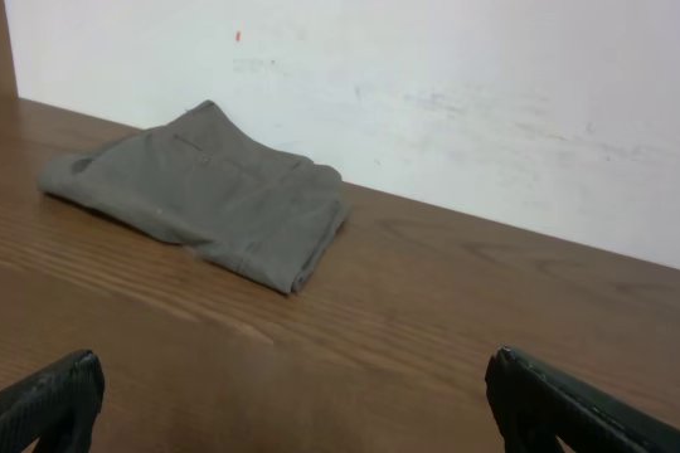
The approach depth from the fingertips to the cloth @ 227,196 is about 34.4 cm.
The cloth @ 227,196 lies to the gripper's left.
